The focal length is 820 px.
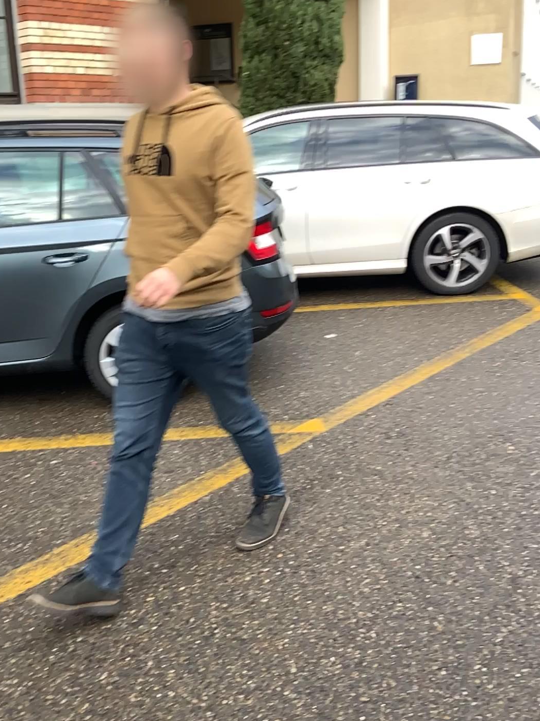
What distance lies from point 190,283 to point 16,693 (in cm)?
125

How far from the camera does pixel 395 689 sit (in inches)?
91.3

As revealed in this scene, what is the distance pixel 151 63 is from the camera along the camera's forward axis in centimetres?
240

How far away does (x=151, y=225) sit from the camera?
2.50 m

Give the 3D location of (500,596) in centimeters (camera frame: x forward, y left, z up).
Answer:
(270, -74, -76)

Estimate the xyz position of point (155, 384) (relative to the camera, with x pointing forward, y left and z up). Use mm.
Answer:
(2662, 369, -76)

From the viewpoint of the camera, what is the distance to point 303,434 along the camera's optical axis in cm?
401

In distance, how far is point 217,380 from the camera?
8.85 ft

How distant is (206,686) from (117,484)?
67cm

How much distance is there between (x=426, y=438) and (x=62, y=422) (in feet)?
6.03

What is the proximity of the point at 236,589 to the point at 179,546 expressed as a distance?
0.35m

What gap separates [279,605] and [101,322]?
2.06 m

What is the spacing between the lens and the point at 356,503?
334 cm

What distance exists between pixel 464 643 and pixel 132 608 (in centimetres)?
105

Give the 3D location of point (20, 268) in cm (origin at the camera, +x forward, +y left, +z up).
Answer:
(412, 126, 46)

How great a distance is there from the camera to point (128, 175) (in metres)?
2.53

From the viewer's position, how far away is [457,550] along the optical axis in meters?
2.97

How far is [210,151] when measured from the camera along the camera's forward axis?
241cm
